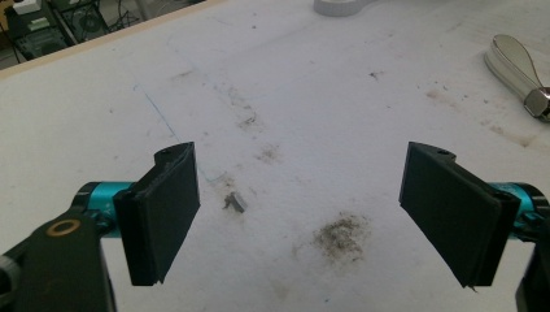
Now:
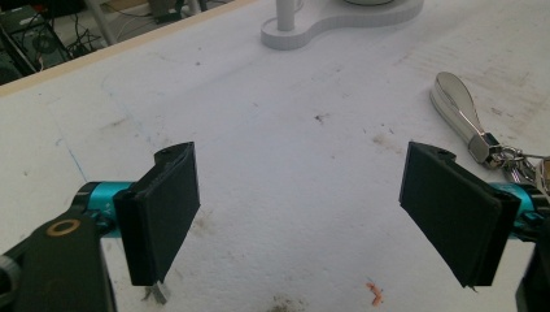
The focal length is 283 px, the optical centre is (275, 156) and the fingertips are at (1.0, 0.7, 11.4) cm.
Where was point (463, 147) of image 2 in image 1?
[519, 103]
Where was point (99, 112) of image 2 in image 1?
[168, 65]
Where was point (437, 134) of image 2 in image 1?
[492, 91]
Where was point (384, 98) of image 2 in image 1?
[437, 59]
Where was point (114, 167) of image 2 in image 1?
[186, 108]
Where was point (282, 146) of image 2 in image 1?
[339, 97]
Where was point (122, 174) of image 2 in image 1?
[194, 115]
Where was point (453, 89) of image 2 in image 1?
[510, 49]
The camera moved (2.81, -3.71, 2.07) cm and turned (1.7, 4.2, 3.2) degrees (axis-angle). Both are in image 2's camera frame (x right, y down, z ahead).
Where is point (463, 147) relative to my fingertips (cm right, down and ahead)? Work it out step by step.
In image 1: (519, 103)
Lens distortion: small
Without the rotation = (519, 103) rotated by (-1.7, -4.2, -3.2) degrees = (481, 102)
Parallax in y = 102 - 147 = -45 px
Pixels from centre = 102 - 156 = -54 px
Depth = (focal length × move down - pixels from centre × move ahead) / parallax = (283 × (-3.71) - (-54) × 2.07) / (-45) = (-1049.93 - (-111.78)) / (-45) = -938.15 / (-45) = 20.8 cm
Right of the camera ≈ 14.0 cm
Down from the camera ≈ -0.6 cm
From the fingertips = (right, down, depth) - fingertips = (14.0, -0.6, 20.8) - (1.0, 0.7, 11.4) = (13.0, -1.3, 9.4) cm
If I closed now, would that point be between the fingertips? no
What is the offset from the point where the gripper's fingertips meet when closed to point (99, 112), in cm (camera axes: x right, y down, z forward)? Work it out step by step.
In image 1: (168, 65)
Lens distortion: small
Without the rotation = (168, 65) rotated by (-1.7, -4.2, -3.2) degrees = (140, 78)
Parallax in x = 140 - 99 = 41 px
Pixels from centre = 140 - 275 = -135 px
Depth = (focal length × move right - pixels from centre × move ahead) / parallax = (283 × 2.81 - (-135) × 2.07) / 41 = (795.23 - (-279.45)) / 41 = 1074.68 / 41 = 26.2 cm
Right of the camera ≈ -16.5 cm
Down from the camera ≈ -4.1 cm
From the fingertips = (right, down, depth) - fingertips = (-16.5, -4.1, 26.2) - (1.0, 0.7, 11.4) = (-17.5, -4.8, 14.8) cm
If I closed now, would that point be between the fingertips? no
